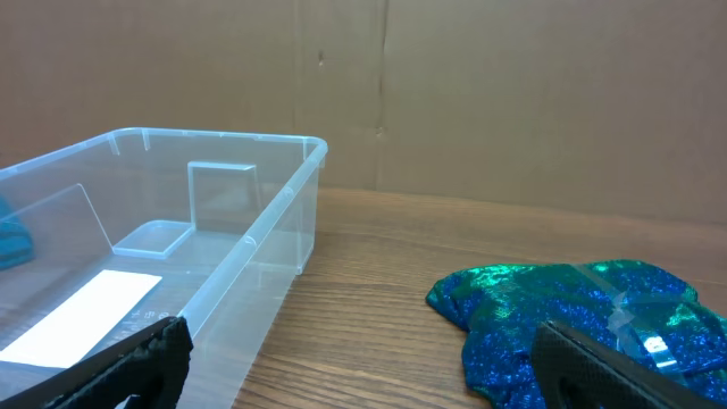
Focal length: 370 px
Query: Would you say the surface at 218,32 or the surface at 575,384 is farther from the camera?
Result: The surface at 218,32
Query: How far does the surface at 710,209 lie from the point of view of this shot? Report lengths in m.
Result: Approx. 0.556 m
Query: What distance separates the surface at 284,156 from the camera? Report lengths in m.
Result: Approx. 0.452 m
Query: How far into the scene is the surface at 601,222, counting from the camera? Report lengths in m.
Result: Approx. 0.554 m
